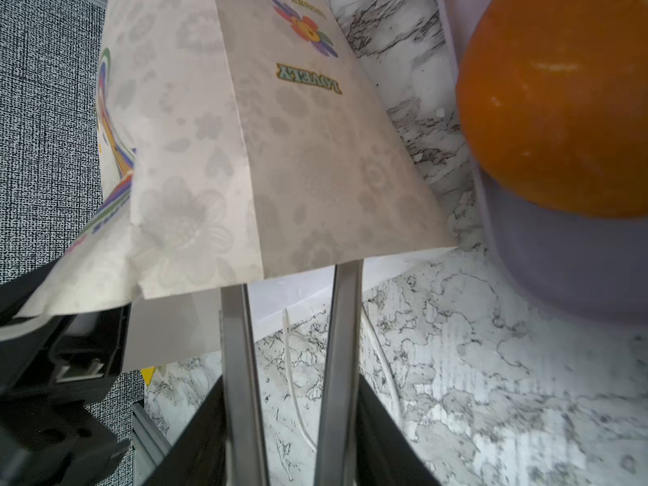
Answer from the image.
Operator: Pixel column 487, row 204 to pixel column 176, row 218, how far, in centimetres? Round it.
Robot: About 13 centimetres
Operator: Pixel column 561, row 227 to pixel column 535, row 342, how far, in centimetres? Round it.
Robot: About 5 centimetres
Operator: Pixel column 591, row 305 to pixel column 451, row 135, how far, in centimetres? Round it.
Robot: About 9 centimetres
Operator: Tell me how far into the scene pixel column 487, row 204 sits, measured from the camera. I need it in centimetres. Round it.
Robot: About 13 centimetres
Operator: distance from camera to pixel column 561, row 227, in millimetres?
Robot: About 124 millimetres
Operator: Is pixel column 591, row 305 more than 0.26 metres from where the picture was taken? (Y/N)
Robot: N
